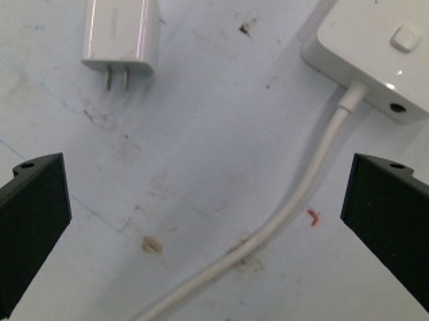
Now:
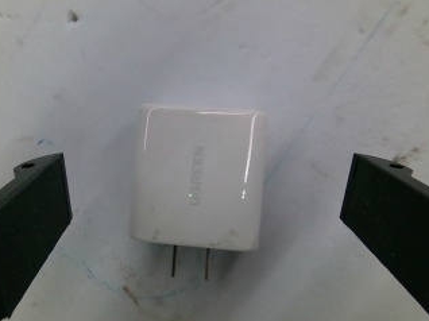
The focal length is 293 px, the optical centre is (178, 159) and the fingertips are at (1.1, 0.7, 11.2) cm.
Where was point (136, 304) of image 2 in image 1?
[91, 120]
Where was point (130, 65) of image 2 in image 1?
out of view
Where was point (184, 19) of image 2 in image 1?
out of view
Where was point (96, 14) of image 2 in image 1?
out of view
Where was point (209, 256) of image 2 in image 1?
[129, 76]
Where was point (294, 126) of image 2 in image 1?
[184, 9]
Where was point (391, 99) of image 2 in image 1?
out of view
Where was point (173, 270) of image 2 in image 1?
[108, 85]
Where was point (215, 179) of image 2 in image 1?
[124, 25]
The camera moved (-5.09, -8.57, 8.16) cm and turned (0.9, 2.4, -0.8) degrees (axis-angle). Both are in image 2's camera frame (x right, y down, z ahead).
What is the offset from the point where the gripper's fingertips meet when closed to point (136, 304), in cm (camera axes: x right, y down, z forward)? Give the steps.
Match in image 1: (91, 120)
Lens distortion: small
Without the rotation = (91, 120) rotated by (-0.9, -2.4, 0.8) degrees = (78, 123)
Disparity in y = 123 − 304 = -181 px
Pixels from centre = 123 − 159 = -36 px
Depth = (focal length × move down − pixels from centre × move ahead) / disparity = (293 × (-8.57) − (-36) × 8.16) / (-181) = (-2511.01 − (-293.76)) / (-181) = -2217.25 / (-181) = 12.2 cm
Right of the camera = (x − centre x) × depth / focal length = (136 − 178) × 12.2 / 293 = -1.7 cm
Down from the camera = (y − centre y) × depth / focal length = (304 − 159) × 12.2 / 293 = 6.0 cm
Offset = (right, down, depth) − fingertips = (-1.7, 6.0, 12.2) − (1.1, 0.7, 11.2) = (-2.8, 5.3, 1.0) cm
If I closed now, would that point be between the fingertips? no
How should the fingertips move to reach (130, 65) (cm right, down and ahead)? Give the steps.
Match in image 1: out of view, so can't triangulate
Depth ≈ 12.5 cm
Right of the camera = (x − centre x) × depth / focal length = (130 − 178) × 12.5 / 293 = -2.0 cm
Down from the camera = (y − centre y) × depth / focal length = (65 − 159) × 12.5 / 293 = -4.0 cm
Offset = (right, down, depth) − fingertips = (-2.0, -4.0, 12.5) − (1.1, 0.7, 11.2) = (-3.1, -4.7, 1.3) cm
If I closed now, would that point be between the fingertips? no
